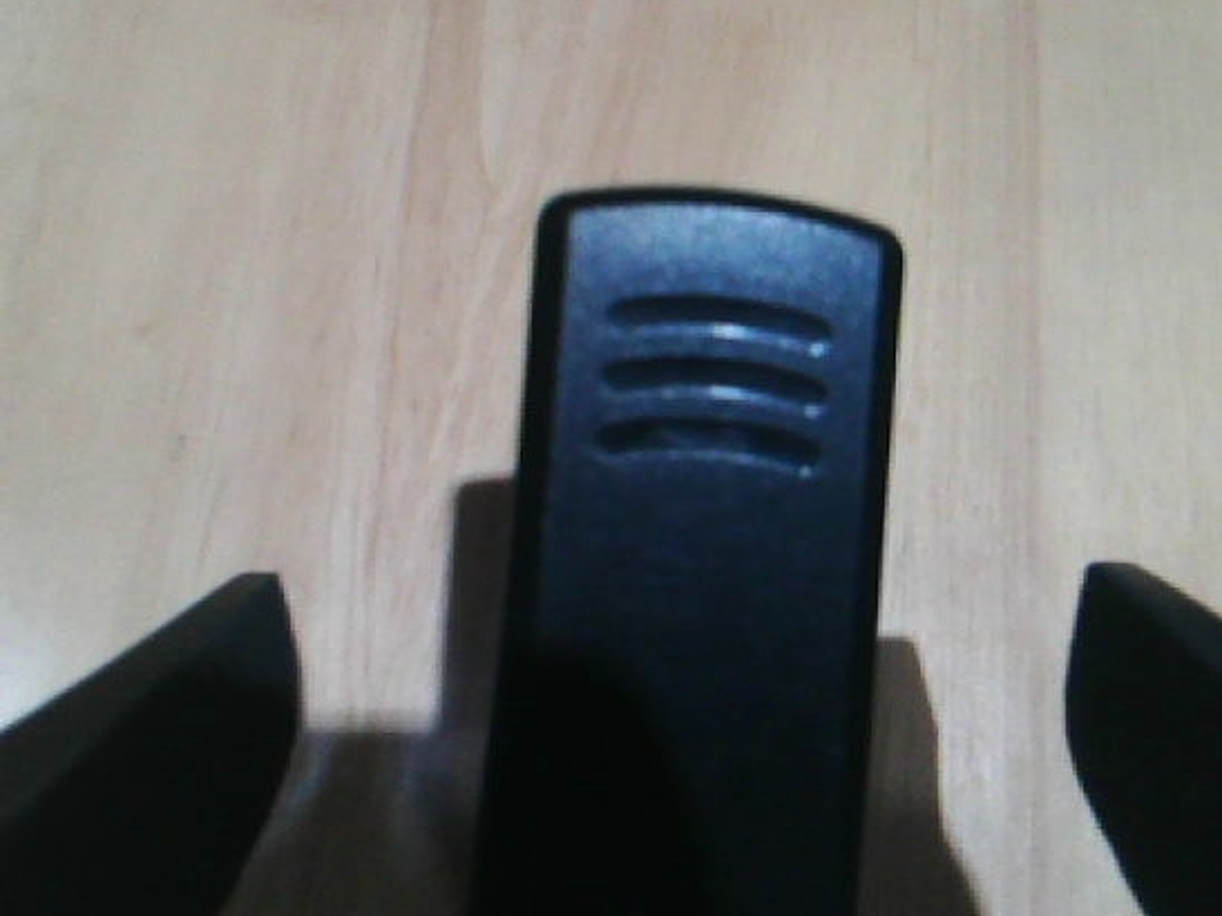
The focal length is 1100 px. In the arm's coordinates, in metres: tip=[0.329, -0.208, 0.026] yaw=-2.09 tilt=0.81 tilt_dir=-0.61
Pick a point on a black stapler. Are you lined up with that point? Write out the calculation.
Black stapler: at (704, 552)
Spot straight below the gripper: (686, 649)
Offset right in the image: about -0.004 m
Offset up in the image: about 0.000 m
Image right, in the arm's axes = (cos(yaw), sin(yaw)) = (cos(-2.09), sin(-2.09)) = (-0.496, -0.868)
Image up, in the arm's axes = (-sin(yaw), cos(yaw)) = (0.868, -0.496)
Move = offset right * image right + offset up * image up = -0.004 * (-0.496, -0.868) + 0.000 * (0.868, -0.496) = (0.002, 0.003) m
Target = tip + move = (0.329, -0.208) + (0.002, 0.003) = (0.331, -0.205) m
Length of the move = sqrt(0.002^2 + 0.003^2) = 0.004 m
Lined up (within 0.02 m)? 0.004 < 0.02, so yes
